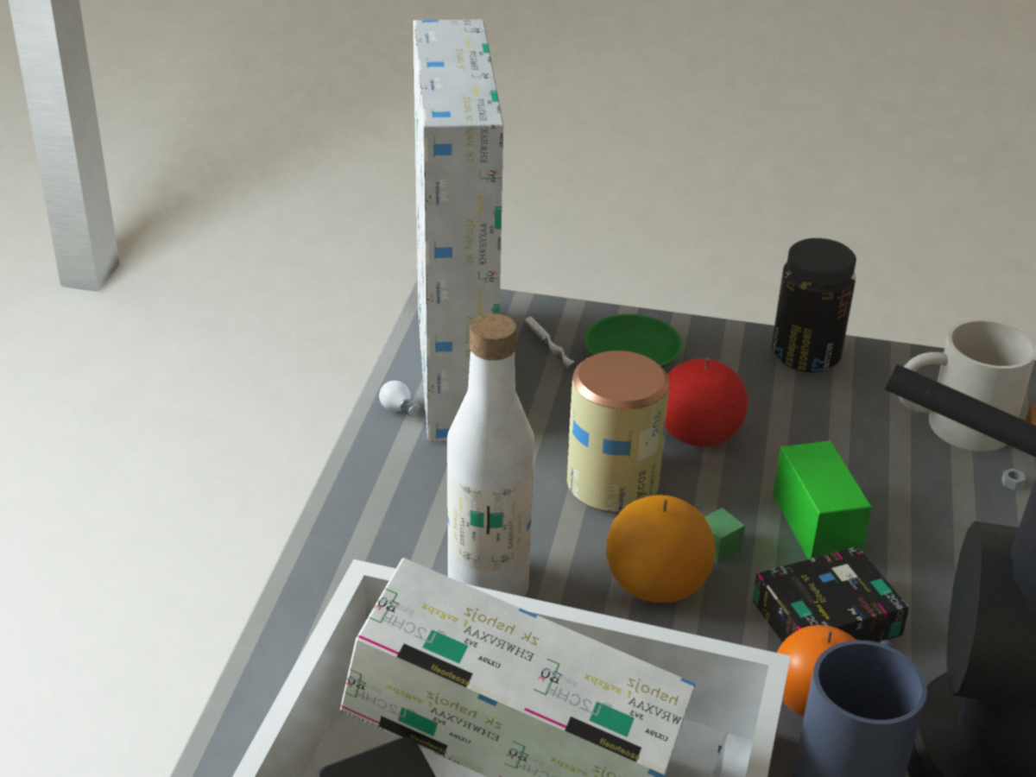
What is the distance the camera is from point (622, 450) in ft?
3.789

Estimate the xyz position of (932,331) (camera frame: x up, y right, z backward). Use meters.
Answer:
(0.097, 0.702, -2.558)

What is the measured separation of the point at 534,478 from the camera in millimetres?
1229

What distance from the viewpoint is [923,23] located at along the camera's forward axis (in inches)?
142.89

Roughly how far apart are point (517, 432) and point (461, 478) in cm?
5.3

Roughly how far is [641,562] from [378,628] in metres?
0.260

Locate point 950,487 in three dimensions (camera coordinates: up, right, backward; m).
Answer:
(-0.081, 0.353, -1.233)

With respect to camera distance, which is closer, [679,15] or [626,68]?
[626,68]

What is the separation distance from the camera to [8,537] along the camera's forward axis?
208.7 cm

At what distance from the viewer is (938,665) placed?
3.520ft

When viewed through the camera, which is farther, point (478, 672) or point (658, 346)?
point (658, 346)

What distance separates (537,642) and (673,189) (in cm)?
213.1

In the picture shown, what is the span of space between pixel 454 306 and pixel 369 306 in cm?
140.9

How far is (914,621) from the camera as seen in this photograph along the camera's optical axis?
1.108 m

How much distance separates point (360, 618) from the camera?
1036 millimetres

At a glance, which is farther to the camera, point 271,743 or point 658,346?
point 658,346

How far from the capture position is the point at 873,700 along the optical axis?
95.9 centimetres
